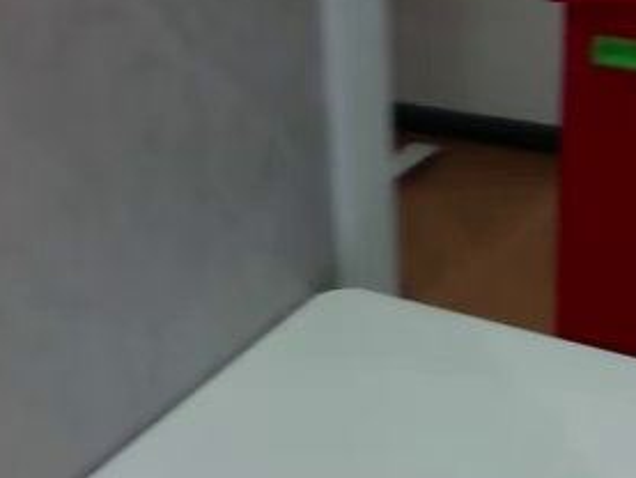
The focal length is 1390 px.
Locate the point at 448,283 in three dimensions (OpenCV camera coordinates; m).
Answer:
(0.207, 0.071, 2.221)

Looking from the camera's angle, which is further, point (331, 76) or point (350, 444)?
point (331, 76)

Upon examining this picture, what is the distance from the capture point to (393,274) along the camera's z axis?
1019 mm

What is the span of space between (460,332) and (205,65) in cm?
23.9

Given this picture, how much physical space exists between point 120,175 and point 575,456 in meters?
0.292

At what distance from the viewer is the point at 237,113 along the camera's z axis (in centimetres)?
84.1

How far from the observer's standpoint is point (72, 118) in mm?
725

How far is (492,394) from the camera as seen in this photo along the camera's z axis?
0.830m

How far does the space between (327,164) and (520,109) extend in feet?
5.509

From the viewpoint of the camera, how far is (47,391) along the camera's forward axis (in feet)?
2.481

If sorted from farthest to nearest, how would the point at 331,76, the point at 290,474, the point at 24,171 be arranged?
1. the point at 331,76
2. the point at 290,474
3. the point at 24,171

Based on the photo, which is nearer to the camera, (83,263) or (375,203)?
(83,263)

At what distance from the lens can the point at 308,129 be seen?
0.907m

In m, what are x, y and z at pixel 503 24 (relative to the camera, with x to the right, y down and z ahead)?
(0.322, -0.371, 2.502)

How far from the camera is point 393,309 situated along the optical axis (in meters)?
0.930

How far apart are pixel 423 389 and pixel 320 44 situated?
22.7 cm

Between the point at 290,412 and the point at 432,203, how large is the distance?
166.5cm

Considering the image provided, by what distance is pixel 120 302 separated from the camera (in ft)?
2.589

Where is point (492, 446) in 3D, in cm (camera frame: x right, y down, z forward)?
(9.8, 11.7, 78.3)

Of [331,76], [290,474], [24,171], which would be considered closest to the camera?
[24,171]

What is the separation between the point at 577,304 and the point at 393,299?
1065 mm

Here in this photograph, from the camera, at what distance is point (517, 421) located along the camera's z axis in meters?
0.801

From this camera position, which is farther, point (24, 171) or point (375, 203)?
point (375, 203)
